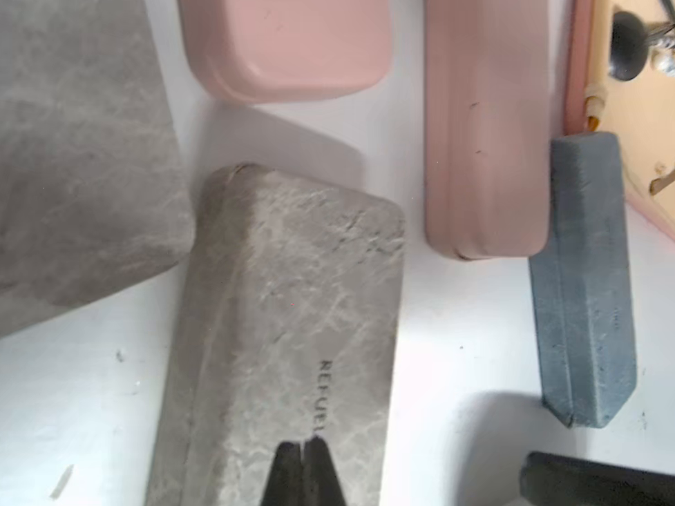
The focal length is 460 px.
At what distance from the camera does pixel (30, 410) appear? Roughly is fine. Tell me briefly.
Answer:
The depth is 12 cm.
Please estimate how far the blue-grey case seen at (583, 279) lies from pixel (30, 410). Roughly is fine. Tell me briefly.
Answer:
Straight line: 27 cm.
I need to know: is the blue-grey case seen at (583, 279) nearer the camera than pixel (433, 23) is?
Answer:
Nope.
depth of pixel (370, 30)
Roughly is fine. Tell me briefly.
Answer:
Approximately 15 cm.
